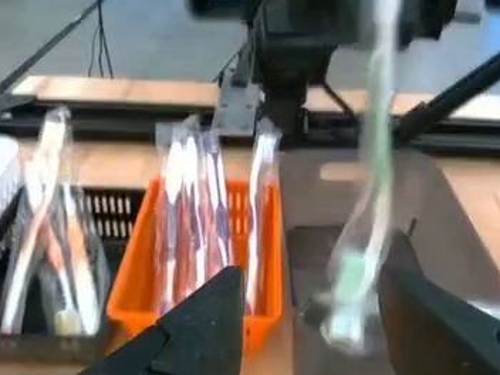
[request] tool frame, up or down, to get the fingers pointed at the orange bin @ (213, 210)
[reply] down
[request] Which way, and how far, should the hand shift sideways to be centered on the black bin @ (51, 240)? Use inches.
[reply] left by 7.0 in
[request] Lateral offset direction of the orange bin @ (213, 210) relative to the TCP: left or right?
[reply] left
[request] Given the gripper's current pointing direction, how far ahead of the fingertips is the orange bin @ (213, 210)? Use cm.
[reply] approx. 25.7 cm
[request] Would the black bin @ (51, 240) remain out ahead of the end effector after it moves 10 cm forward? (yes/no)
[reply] yes
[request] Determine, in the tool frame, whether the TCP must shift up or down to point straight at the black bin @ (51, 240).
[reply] down
